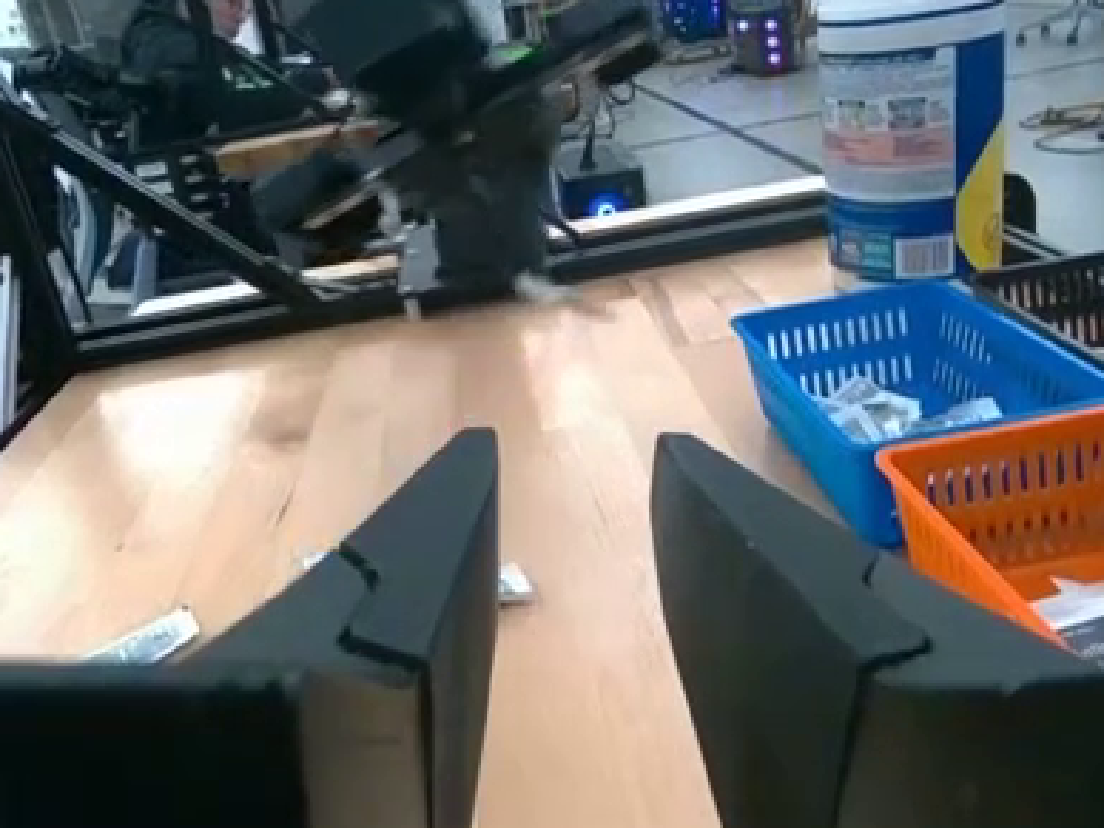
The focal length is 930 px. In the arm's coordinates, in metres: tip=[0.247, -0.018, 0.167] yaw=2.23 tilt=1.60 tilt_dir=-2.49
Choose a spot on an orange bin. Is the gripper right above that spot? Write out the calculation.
Orange bin: pixel (1096, 493)
Going straight down, the gripper lands: below the picture
Offset right in the picture ≈ 0.204 m
Offset up in the picture ≈ 0.228 m
Picture right, in the arm's axes = (cos(yaw), sin(yaw)) = (cos(2.23), sin(2.23)) = (-0.612, 0.790)
Picture up, in the arm's axes = (-sin(yaw), cos(yaw)) = (-0.790, -0.612)
Move = offset right × picture right + offset up × picture up = 0.204 × (-0.612, 0.790) + 0.228 × (-0.790, -0.612) = (-0.305, 0.022) m
Target = tip + move = (0.247, -0.018) + (-0.305, 0.022) = (-0.058, 0.004) m
Length of the move = √((-0.305)² + 0.022²) = 0.306 m
Lined up (within 0.02 m)? 0.306 ≥ 0.02, so no
